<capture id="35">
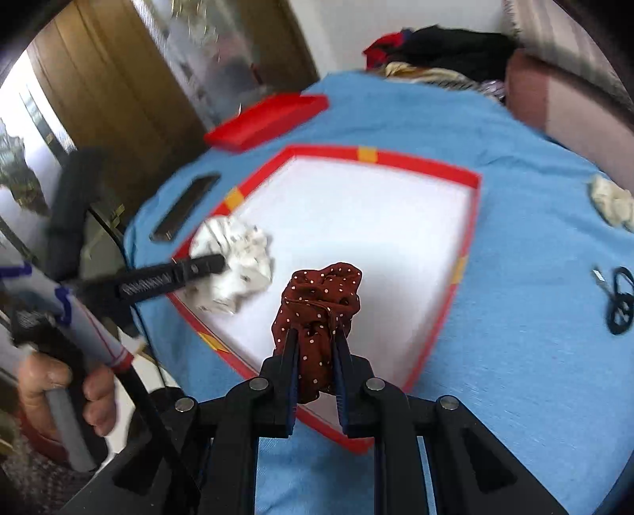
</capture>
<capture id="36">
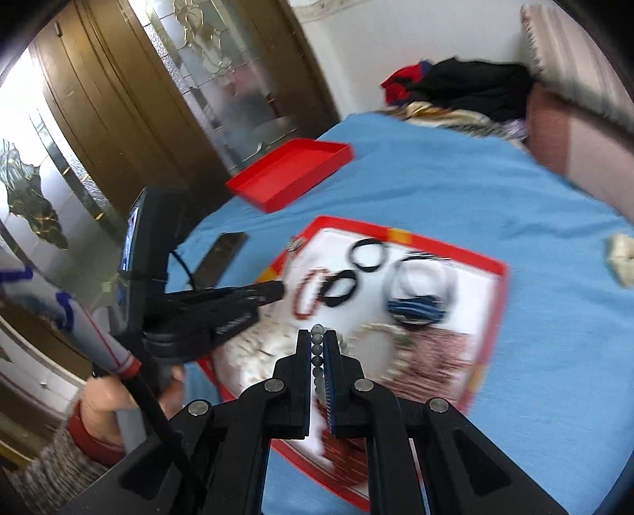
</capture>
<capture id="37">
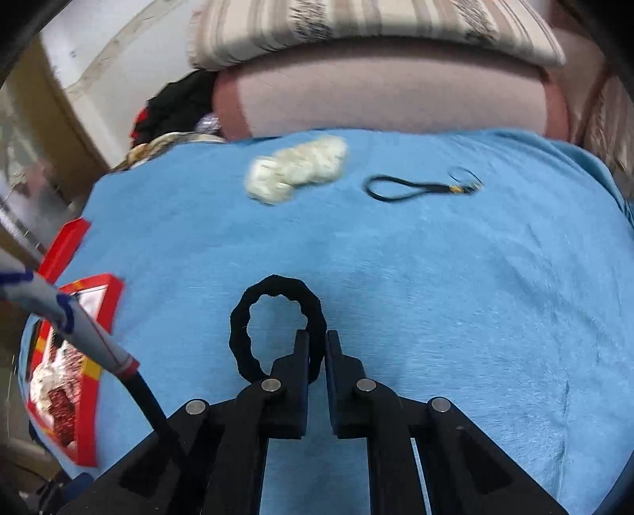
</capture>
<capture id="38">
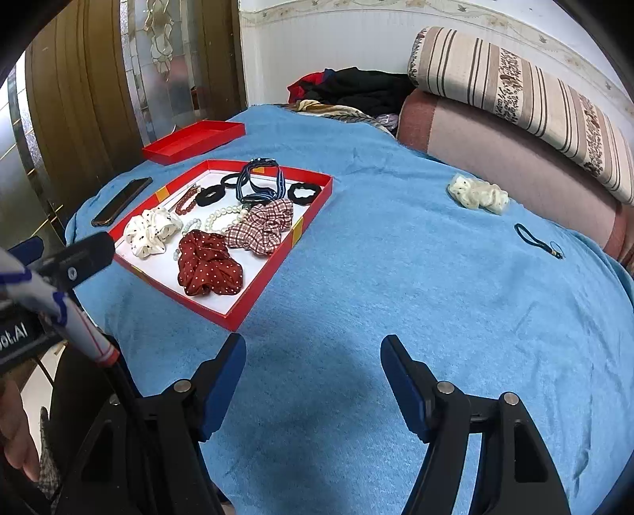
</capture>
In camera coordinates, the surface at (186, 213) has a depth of thirty-two centimetres.
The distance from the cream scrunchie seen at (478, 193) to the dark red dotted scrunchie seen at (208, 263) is forty-two centimetres.
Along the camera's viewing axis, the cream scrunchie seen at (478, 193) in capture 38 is thirty-four centimetres out.
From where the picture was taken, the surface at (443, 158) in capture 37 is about twenty-seven centimetres away.
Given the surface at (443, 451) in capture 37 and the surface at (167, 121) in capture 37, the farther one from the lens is the surface at (167, 121) in capture 37.
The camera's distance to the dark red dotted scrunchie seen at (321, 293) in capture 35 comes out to thirteen centimetres.
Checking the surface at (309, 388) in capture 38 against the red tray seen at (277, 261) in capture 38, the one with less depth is the surface at (309, 388) in capture 38.
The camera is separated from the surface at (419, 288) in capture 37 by eighteen centimetres.
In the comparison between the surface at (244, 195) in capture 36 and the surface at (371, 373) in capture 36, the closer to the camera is the surface at (371, 373) in capture 36.
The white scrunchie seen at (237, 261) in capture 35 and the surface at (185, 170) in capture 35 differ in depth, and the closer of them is the white scrunchie seen at (237, 261) in capture 35.
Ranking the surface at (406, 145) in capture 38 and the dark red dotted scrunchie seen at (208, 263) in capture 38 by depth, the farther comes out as the surface at (406, 145) in capture 38.
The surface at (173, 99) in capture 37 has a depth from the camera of forty-seven centimetres.
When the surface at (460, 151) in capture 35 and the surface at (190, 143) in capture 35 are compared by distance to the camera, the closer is the surface at (460, 151) in capture 35.
